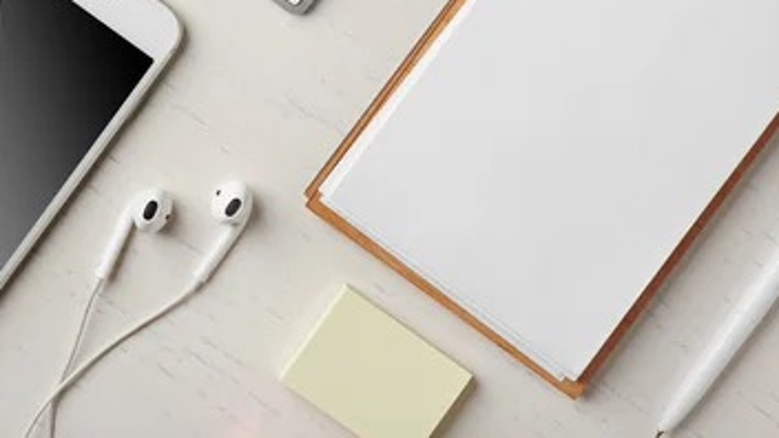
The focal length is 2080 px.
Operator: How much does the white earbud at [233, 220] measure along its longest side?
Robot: About 36 mm
